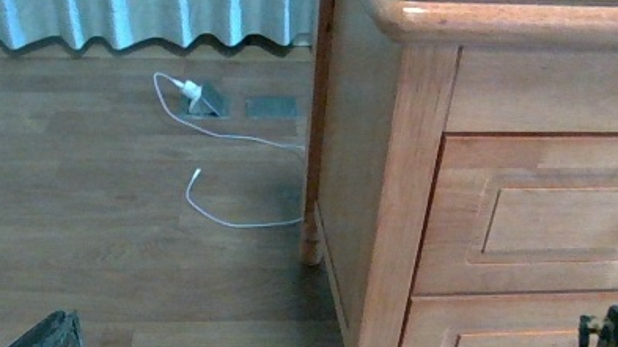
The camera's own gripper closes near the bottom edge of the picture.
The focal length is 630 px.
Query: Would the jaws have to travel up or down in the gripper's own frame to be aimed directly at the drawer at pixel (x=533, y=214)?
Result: Down
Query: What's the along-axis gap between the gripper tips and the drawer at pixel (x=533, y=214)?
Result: ~333 millimeters
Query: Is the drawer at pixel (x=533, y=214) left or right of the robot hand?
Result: Right
